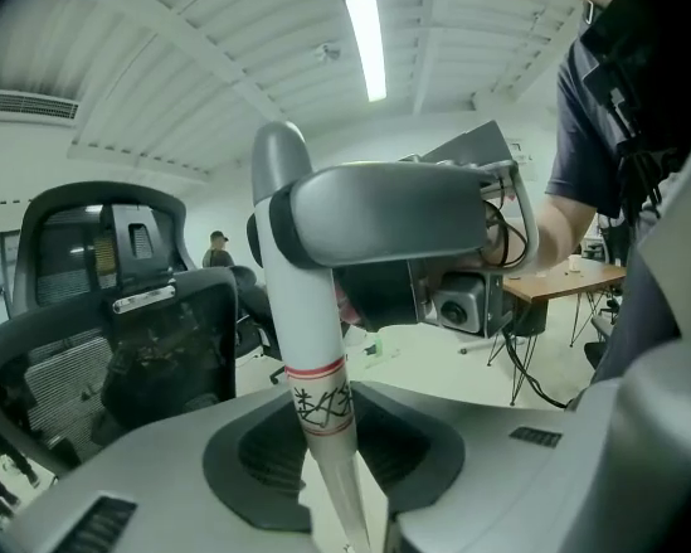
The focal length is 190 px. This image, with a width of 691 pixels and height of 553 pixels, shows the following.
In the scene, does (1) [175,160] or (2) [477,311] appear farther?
(1) [175,160]

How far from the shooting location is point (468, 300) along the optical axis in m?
0.109

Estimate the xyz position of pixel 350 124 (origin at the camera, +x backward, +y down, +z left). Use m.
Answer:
(-2.223, -2.092, -0.106)

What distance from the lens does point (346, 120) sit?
222.2 centimetres

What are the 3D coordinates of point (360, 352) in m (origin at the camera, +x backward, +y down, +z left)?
(-1.863, 0.773, -0.162)

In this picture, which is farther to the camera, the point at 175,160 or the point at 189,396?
the point at 175,160

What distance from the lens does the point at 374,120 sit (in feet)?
7.112

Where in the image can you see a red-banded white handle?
(300,294)

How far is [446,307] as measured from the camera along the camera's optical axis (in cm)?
12.5

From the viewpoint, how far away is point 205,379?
329mm

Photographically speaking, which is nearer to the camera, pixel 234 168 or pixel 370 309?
pixel 370 309

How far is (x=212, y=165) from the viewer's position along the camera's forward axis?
2.455 metres

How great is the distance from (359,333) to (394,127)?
263.0 centimetres

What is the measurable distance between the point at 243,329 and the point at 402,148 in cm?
276.8

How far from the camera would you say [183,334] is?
272 mm

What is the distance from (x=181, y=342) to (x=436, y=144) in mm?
2992

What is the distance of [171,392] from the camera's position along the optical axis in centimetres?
23.7

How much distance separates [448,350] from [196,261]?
4127mm
